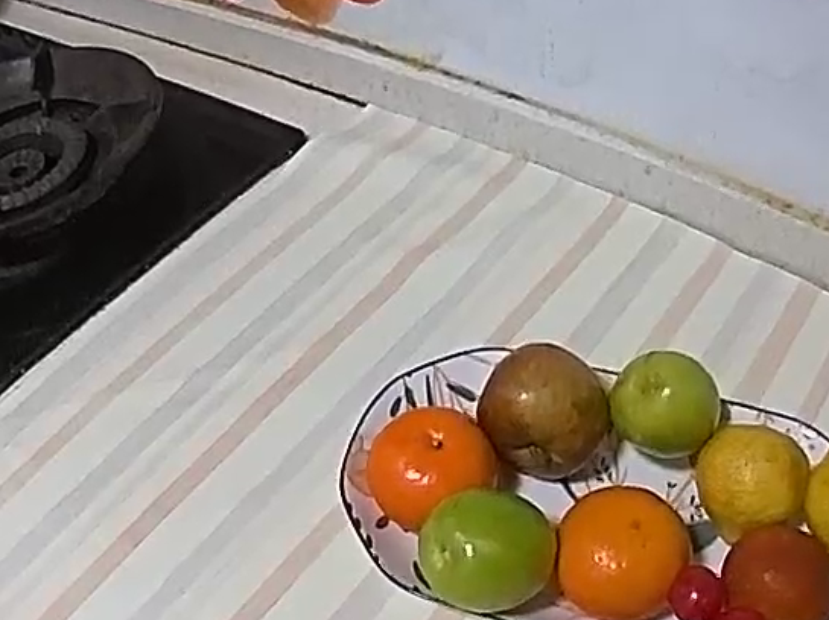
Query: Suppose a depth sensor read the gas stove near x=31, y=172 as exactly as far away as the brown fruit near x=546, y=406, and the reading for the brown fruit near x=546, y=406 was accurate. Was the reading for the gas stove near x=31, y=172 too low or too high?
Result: too low
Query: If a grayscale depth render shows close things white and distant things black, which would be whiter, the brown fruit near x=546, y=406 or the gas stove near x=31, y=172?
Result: the brown fruit
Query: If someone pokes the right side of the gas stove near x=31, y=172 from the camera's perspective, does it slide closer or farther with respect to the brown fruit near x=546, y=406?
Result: farther
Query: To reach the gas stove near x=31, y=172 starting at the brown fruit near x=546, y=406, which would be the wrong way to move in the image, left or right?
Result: right
